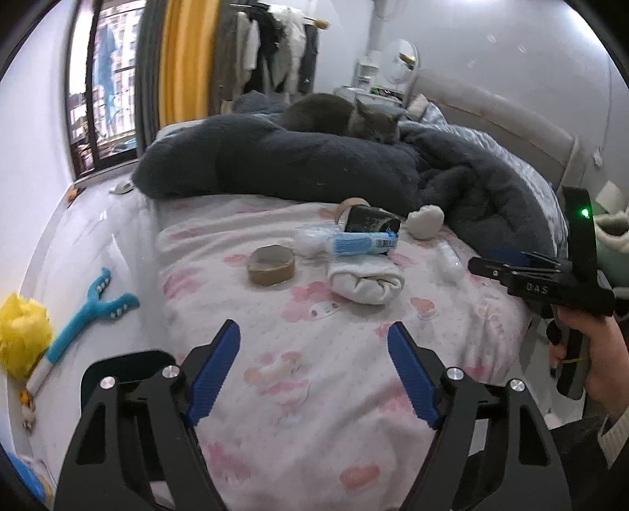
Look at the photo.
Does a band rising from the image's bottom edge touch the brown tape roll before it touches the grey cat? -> yes
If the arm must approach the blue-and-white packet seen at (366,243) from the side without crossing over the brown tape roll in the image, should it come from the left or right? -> right
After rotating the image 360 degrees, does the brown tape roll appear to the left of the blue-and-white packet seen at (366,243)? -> yes
